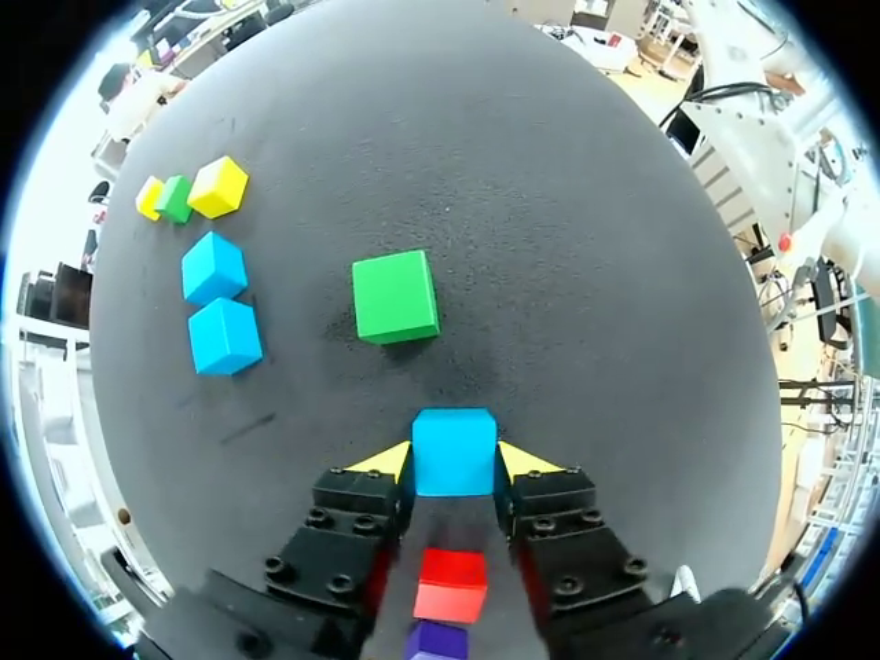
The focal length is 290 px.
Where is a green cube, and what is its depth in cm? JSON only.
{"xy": [395, 294], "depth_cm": 10.5}
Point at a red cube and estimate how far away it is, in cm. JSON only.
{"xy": [450, 585], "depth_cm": 9.1}
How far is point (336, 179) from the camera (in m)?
0.14
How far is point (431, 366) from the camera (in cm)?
13.2
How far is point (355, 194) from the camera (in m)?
0.14
